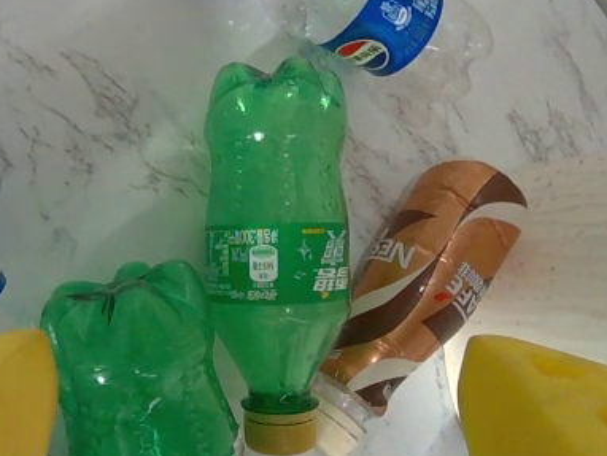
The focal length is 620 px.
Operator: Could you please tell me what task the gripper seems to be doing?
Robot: It seems to be getting ready to pick up plastic bottles from the surface.
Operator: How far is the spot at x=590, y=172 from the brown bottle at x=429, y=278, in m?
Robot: That's roughly 0.129m.
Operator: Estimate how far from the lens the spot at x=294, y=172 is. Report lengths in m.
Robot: The depth is 0.246m.
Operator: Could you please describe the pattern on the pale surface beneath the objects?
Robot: Grey marble-like veining
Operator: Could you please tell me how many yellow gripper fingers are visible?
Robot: Two
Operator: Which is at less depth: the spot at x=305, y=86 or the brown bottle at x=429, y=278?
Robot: The spot at x=305, y=86, I think.
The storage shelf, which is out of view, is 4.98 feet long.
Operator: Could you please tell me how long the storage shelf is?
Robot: The storage shelf is 4.98 feet long.
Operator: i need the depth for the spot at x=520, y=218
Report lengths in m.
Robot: 0.333m or so.
